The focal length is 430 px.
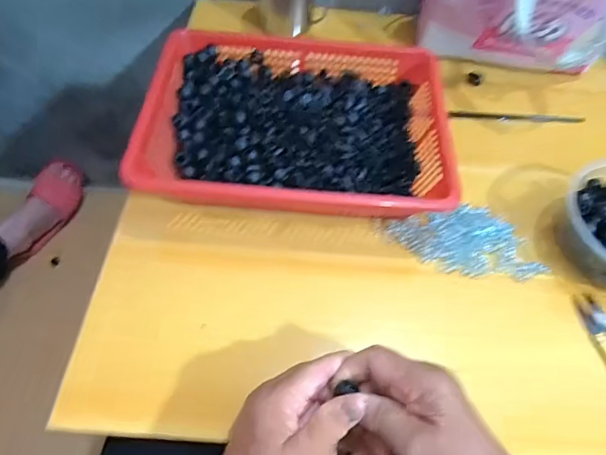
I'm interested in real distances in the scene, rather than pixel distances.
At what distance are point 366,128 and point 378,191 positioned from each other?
0.075 meters

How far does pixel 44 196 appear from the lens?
934 millimetres

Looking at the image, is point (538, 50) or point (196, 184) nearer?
point (196, 184)

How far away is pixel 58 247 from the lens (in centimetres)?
95.2

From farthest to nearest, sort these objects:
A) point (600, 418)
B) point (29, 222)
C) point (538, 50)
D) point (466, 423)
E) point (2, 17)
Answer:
1. point (29, 222)
2. point (2, 17)
3. point (538, 50)
4. point (600, 418)
5. point (466, 423)

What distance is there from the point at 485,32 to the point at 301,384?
1.590ft

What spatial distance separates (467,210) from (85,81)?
2.373 feet

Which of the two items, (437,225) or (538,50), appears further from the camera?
(538,50)

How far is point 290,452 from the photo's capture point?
26.7cm

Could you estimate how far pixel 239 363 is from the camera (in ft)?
1.229

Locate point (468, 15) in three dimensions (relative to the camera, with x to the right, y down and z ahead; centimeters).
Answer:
(20.4, -26.2, 53.7)

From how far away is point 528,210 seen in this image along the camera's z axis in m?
0.470

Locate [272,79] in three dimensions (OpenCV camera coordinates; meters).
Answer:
(-0.035, -0.171, 0.502)

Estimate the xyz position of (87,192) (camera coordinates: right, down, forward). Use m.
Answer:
(-0.501, -0.081, 1.011)

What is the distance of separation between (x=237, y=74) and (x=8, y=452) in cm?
80.2

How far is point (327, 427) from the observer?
0.281 metres

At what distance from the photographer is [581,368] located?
0.393 meters

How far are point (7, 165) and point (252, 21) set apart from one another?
0.828m

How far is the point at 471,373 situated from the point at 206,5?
58.7 cm

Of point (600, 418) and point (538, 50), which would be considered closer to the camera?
point (600, 418)

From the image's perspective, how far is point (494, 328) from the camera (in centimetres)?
44.4

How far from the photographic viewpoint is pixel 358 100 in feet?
1.610

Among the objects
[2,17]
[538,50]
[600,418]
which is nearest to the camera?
[600,418]
